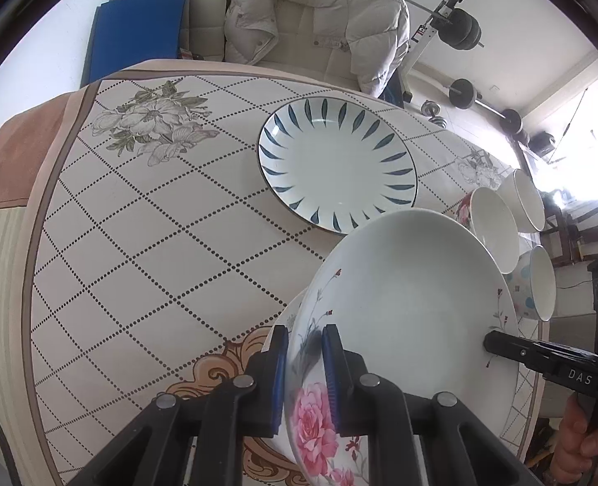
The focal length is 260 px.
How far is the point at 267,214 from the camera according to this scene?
244 millimetres

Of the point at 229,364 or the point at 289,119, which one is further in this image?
the point at 289,119

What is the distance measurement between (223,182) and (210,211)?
3.4 centimetres

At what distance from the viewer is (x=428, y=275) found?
0.164m

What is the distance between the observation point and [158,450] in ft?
0.134

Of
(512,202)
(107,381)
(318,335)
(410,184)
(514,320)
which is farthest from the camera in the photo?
(512,202)

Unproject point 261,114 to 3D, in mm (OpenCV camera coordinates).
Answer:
(-45, -156, 278)

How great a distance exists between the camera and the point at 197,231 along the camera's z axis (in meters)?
0.226

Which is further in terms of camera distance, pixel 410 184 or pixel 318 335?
pixel 410 184

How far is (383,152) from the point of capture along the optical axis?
285 mm

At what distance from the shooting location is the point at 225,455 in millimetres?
43

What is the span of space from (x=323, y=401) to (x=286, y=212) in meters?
0.180

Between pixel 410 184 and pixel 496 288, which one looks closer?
pixel 496 288

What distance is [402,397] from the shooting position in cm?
6.2

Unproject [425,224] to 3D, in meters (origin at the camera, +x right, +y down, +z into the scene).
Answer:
(0.082, -0.013, 0.151)

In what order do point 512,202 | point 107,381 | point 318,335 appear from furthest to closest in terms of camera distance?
point 512,202 → point 107,381 → point 318,335

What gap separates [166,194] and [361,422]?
250mm

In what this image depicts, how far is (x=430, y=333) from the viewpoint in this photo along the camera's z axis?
163 mm

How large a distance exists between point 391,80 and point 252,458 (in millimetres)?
1669

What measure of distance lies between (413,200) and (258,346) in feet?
0.700

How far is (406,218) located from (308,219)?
10.0cm

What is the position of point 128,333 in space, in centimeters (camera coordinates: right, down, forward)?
(-16.0, 8.0, 18.6)

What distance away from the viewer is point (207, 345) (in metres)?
0.199
